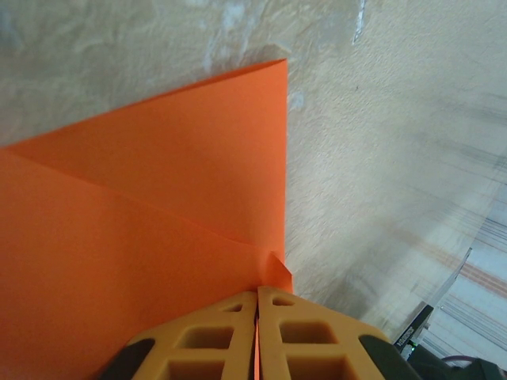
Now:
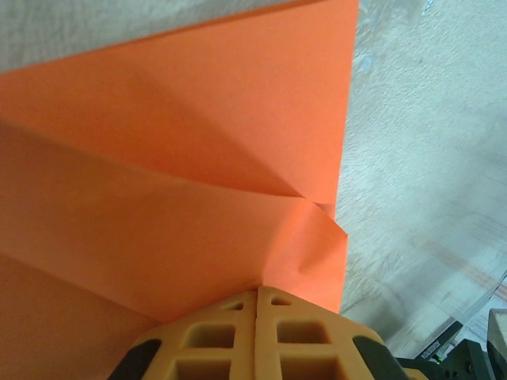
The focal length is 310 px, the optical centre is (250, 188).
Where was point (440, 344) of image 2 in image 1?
[413, 330]
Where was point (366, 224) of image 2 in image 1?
[323, 247]
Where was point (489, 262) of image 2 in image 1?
[451, 247]
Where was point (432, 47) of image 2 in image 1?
[368, 73]
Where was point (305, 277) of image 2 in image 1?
hidden
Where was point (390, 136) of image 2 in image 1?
[336, 162]
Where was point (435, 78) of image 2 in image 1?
[375, 101]
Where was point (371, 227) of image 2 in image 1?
[329, 248]
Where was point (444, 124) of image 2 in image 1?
[390, 140]
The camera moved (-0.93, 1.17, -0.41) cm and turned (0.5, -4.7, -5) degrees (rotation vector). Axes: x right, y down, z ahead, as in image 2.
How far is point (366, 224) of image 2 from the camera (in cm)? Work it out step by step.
Match in image 1: (323, 247)
Lens distortion: small
Corrected for the turn = (323, 247) rotated by (-0.5, 4.7, 5) degrees = (345, 259)
Shift in y = 259 - 224 = 35 px
Pixels from centre = 259 - 188 = 71 px
Depth = (focal length × move down - pixels from centre × move ahead) / shift = (310 × 1.17 - 71 × (-0.41)) / 35 = (362.7 - (-29.11)) / 35 = 391.81 / 35 = 11.2 cm
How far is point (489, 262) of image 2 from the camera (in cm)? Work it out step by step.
Match in image 1: (451, 247)
Lens distortion: small
Corrected for the turn = (451, 247) rotated by (-0.5, 4.7, 5) degrees = (483, 273)
Shift in y = 273 - 262 = 11 px
Pixels from centre = 273 - 188 = 85 px
Depth = (focal length × move down - pixels from centre × move ahead) / shift = (310 × 1.17 - 85 × (-0.41)) / 11 = (362.7 - (-34.85)) / 11 = 397.55 / 11 = 36.1 cm
